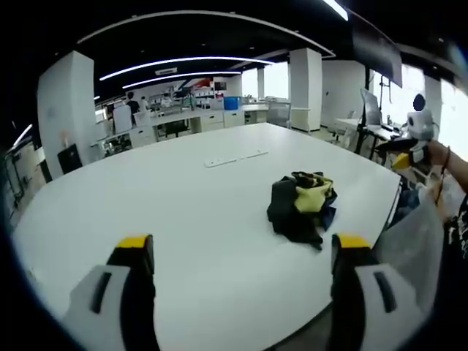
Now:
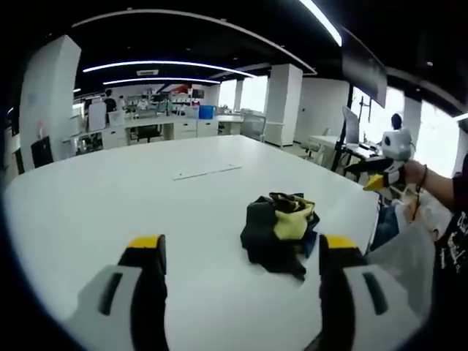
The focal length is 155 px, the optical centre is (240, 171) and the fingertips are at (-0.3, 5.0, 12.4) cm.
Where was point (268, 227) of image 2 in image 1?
[289, 202]
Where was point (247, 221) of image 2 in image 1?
[272, 198]
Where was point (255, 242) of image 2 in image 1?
[279, 216]
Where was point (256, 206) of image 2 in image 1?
[280, 184]
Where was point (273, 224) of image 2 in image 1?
[294, 198]
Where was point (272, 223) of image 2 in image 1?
[293, 198]
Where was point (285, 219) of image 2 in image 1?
[304, 193]
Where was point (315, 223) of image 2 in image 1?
[333, 199]
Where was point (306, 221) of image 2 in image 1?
[324, 196]
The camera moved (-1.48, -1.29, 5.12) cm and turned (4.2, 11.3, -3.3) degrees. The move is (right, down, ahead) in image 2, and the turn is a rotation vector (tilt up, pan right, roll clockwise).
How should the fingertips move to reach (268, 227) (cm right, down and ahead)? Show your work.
In image 1: (289, 202)
Lens distortion: too large to triangulate
Depth by eye ≈ 27.1 cm
Right of the camera ≈ 5.1 cm
Down from the camera ≈ 10.4 cm
Offset = (right, down, depth) - fingertips = (5.1, 10.4, 27.1) - (-0.3, 5.0, 12.4) = (5.4, 5.4, 14.7) cm
Would closing now pinch that exact spot? no
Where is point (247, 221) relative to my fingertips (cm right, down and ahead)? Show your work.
In image 1: (272, 198)
Lens distortion: too large to triangulate
Depth by eye ≈ 30.5 cm
Right of the camera ≈ 1.4 cm
Down from the camera ≈ 10.3 cm
Offset = (right, down, depth) - fingertips = (1.4, 10.3, 30.5) - (-0.3, 5.0, 12.4) = (1.7, 5.3, 18.1) cm
Would closing now pinch that exact spot? no
